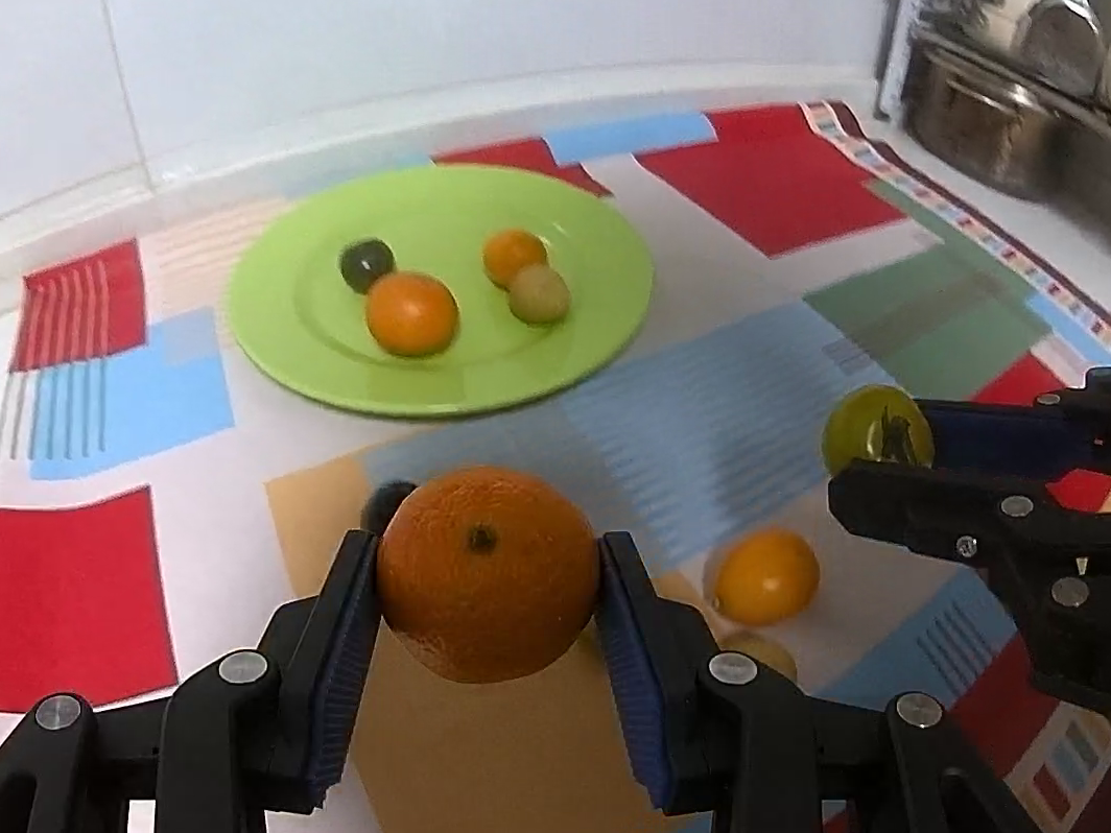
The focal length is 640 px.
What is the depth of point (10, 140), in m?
0.297
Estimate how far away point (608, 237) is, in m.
0.342
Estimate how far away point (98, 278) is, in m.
0.343
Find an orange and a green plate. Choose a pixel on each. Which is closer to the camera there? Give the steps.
Orange: at (485, 560), depth ≈ 9.8 cm
Green plate: at (293, 314), depth ≈ 30.5 cm
Comparison: 9.8 < 30.5
Closer: orange
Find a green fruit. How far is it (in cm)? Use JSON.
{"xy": [873, 423], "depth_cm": 12.9}
